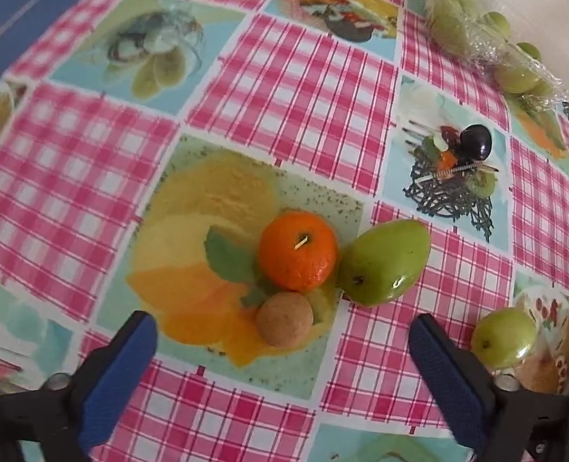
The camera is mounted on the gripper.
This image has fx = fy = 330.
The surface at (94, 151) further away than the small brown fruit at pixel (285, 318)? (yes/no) Yes
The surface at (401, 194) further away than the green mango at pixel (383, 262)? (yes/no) Yes
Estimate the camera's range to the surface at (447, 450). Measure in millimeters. 152 mm
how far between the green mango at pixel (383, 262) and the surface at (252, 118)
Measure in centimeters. 11.7 cm
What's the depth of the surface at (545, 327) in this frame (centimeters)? 19.3 cm
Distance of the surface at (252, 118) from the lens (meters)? 0.191 m
